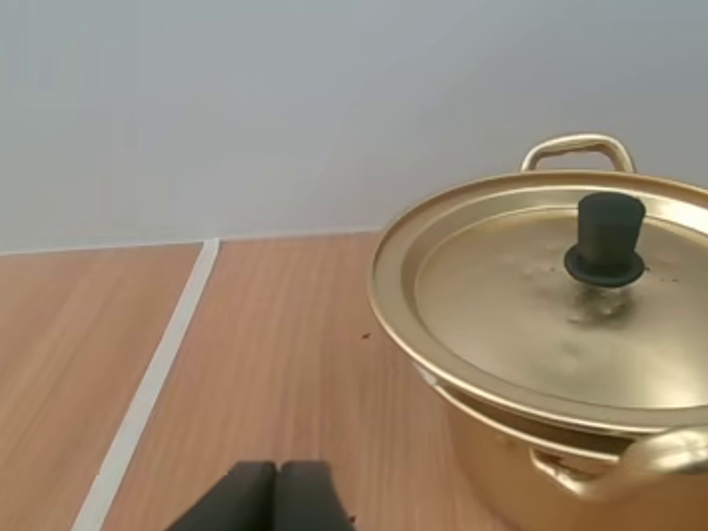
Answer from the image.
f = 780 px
> Tell me which of the lid seen at (695, 306) and the spot at pixel (110, 88) is more distant from the lens. Tell me briefly.
The spot at pixel (110, 88), by depth.
> What's the camera's distance to the spot at pixel (6, 148)? Tell me briefly.
The depth is 47.8 cm.
> Looking at this photo, what's the depth of the spot at pixel (417, 426)? Tell me briefly.
About 32.7 cm.
> Has the spot at pixel (96, 446) got more than 20 cm of space between it and the camera? (Y/N)
Y
> Who is nearer to the camera, the spot at pixel (168, 348) or the spot at pixel (423, 290)? Tell me briefly.
I'd say the spot at pixel (423, 290).
> How far away does the spot at pixel (246, 12) sit from the point where this was shot? Tell me briefly.
42.7 cm or so.
